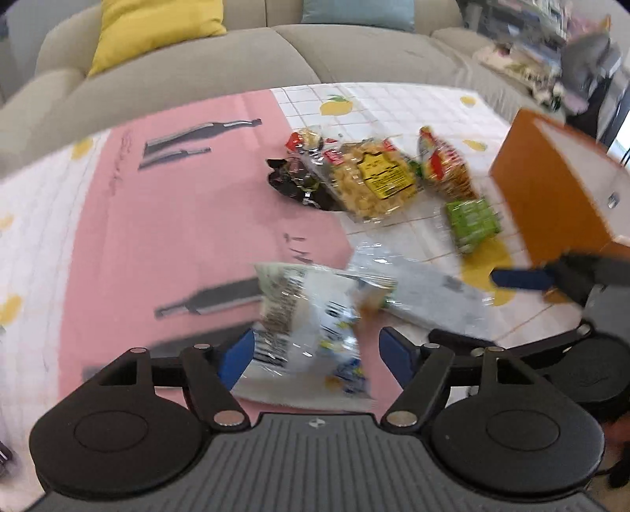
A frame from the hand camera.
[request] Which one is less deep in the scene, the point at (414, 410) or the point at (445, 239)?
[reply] The point at (414, 410)
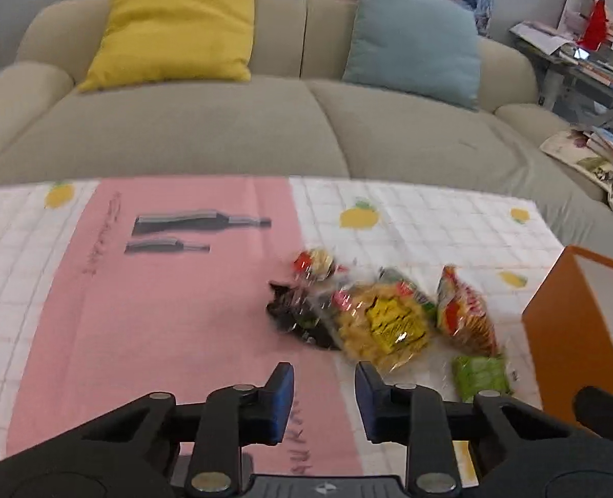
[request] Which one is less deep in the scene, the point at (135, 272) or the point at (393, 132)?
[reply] The point at (135, 272)
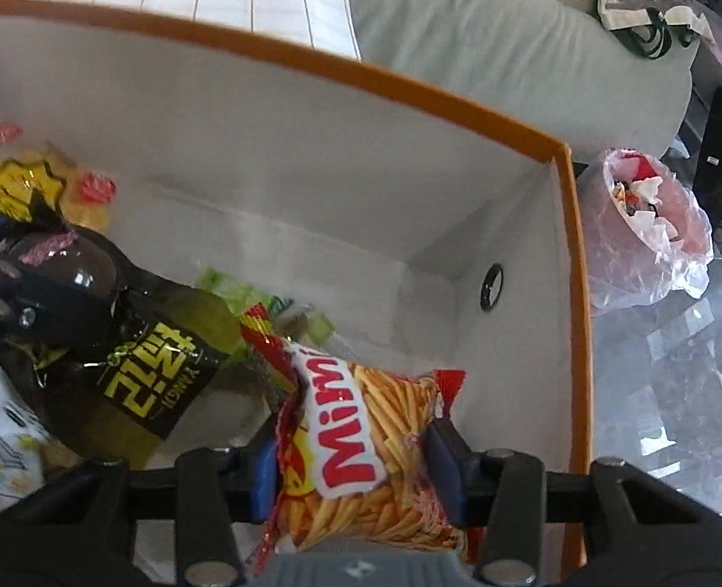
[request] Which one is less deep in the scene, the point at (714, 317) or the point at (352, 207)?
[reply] The point at (352, 207)
